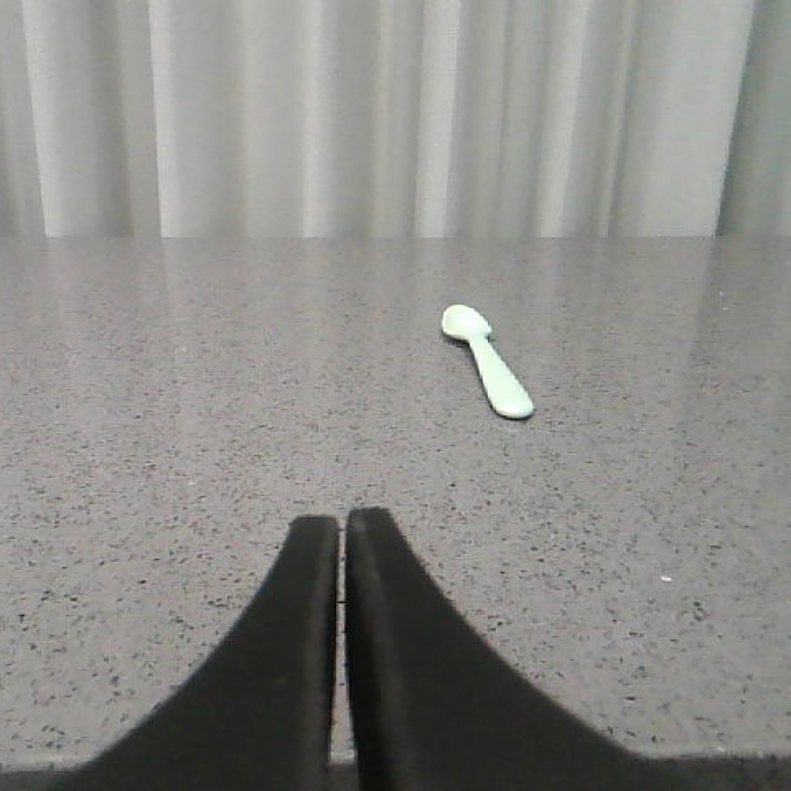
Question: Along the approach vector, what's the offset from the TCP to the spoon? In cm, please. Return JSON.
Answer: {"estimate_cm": 42.0}

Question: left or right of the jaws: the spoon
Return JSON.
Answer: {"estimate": "right"}

